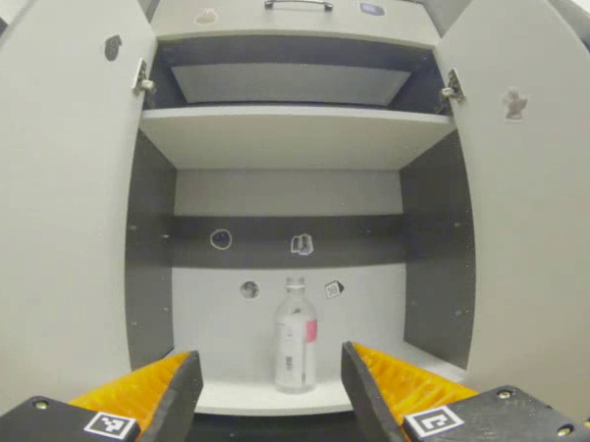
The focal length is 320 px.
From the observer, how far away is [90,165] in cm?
27.7

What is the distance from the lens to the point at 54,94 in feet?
0.635

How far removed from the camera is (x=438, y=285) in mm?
526

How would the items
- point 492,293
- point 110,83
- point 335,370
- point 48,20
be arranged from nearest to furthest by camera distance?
point 48,20 → point 110,83 → point 492,293 → point 335,370

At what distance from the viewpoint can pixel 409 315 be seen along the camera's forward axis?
0.624 meters

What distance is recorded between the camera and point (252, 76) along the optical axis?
564 millimetres

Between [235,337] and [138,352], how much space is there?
24.0cm

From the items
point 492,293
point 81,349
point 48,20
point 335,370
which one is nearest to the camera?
point 48,20

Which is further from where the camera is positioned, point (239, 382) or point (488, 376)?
point (239, 382)

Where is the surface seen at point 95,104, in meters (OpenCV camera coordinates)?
(-0.216, -0.142, 0.269)

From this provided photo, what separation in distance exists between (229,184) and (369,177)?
312mm

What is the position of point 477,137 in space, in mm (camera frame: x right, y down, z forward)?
(272, -130, 390)

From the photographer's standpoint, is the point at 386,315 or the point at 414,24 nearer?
the point at 414,24

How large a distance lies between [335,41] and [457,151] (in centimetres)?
29.4

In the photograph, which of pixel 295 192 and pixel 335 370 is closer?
pixel 335 370

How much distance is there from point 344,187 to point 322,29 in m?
0.374

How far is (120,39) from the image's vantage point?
288 mm

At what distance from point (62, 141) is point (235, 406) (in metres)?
0.433

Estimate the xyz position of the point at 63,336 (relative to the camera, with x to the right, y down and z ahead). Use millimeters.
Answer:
(-211, 132, 217)

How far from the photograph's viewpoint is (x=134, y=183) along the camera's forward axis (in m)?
0.412

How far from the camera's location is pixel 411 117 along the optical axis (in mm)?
446

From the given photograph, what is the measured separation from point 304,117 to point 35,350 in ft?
1.519

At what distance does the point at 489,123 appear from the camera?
357 millimetres
